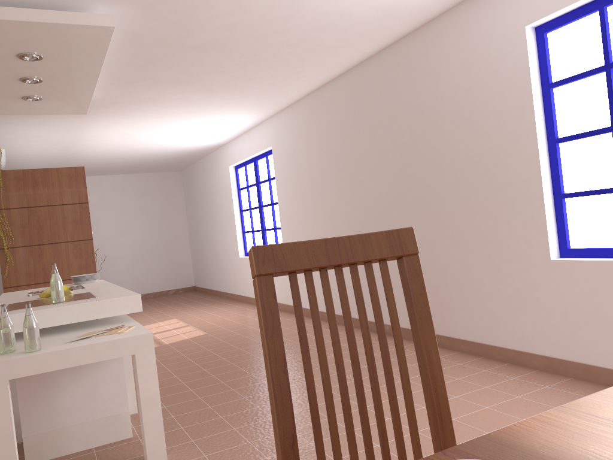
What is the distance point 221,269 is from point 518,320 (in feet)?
21.1

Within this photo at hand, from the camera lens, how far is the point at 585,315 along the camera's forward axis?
308 centimetres

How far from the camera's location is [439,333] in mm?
4256

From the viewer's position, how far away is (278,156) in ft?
21.8

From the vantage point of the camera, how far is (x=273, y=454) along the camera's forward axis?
258 centimetres

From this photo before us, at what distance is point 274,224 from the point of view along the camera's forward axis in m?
7.23

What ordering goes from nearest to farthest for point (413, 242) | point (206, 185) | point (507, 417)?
point (413, 242) → point (507, 417) → point (206, 185)

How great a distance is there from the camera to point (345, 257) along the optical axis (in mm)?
1016

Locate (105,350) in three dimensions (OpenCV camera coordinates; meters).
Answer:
(-0.96, 0.57, 2.54)

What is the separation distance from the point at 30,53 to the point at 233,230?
5.27 metres

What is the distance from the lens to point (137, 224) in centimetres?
1056

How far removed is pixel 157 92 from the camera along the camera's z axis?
5028mm

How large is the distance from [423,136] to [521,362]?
1811mm

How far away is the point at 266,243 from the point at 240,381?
3.78 metres

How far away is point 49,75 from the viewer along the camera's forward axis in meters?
3.79

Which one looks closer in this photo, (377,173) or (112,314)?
(112,314)

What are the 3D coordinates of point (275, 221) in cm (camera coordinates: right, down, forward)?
(-43, -11, 724)

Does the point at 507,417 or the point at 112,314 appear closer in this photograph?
the point at 507,417

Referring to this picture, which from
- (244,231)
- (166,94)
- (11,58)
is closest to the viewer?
(11,58)

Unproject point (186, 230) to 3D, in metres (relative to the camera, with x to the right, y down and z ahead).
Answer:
(-2.49, 0.02, 11.00)

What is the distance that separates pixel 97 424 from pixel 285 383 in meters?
2.45

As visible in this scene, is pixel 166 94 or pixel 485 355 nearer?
pixel 485 355

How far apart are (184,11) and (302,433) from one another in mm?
2595
